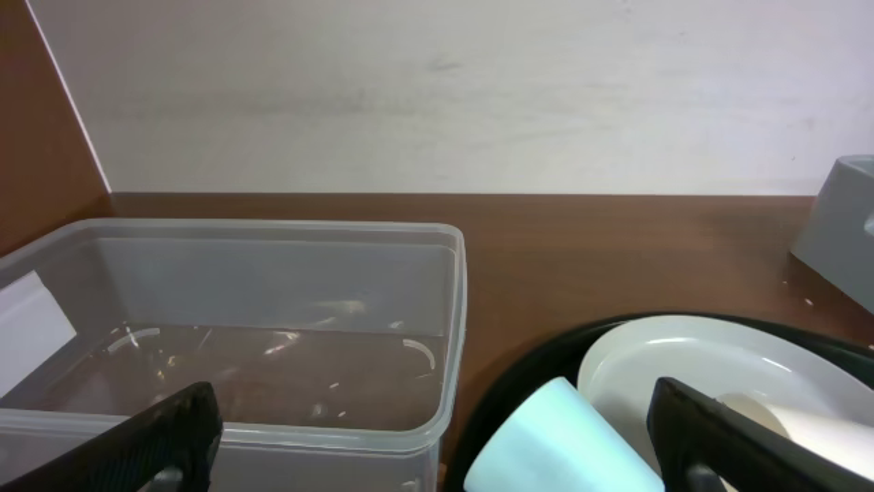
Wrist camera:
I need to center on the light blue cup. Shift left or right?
Right.

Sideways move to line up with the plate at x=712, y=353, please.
0.21 metres to the right.

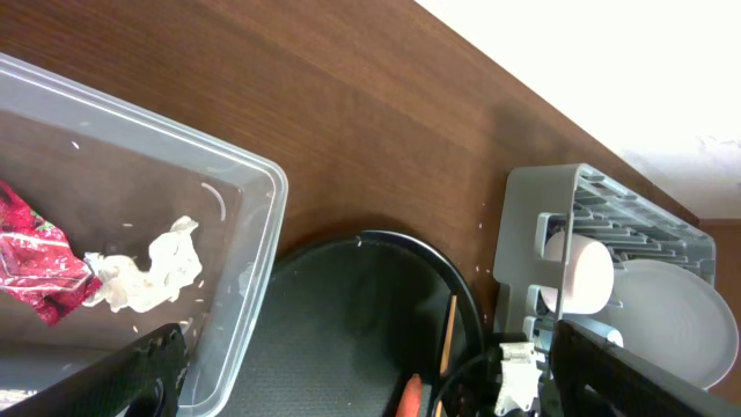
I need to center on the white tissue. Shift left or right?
Left.

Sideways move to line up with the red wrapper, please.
0.23 metres to the left.

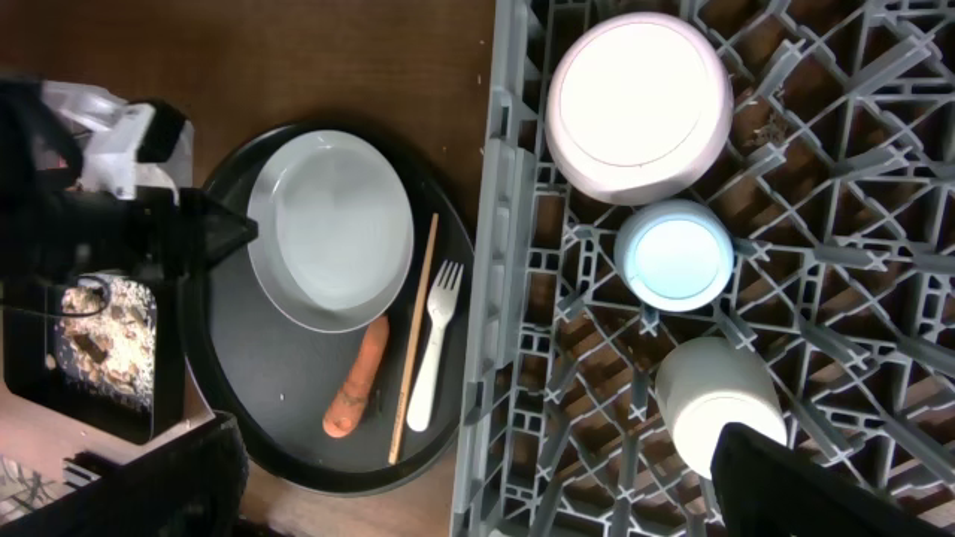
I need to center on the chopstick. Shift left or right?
Left.

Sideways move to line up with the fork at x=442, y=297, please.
0.03 metres to the left.

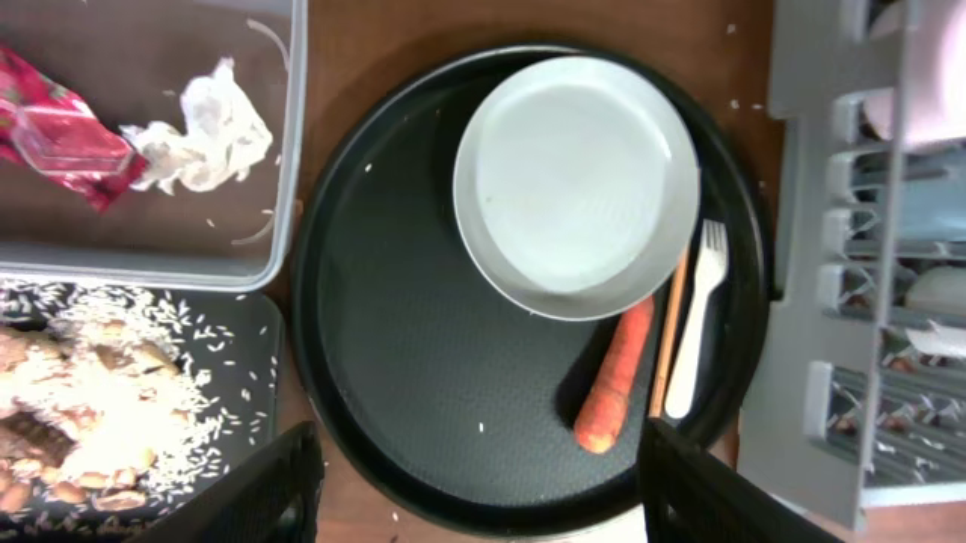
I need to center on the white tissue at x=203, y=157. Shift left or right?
Left.

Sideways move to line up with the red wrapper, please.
0.25 metres to the left.

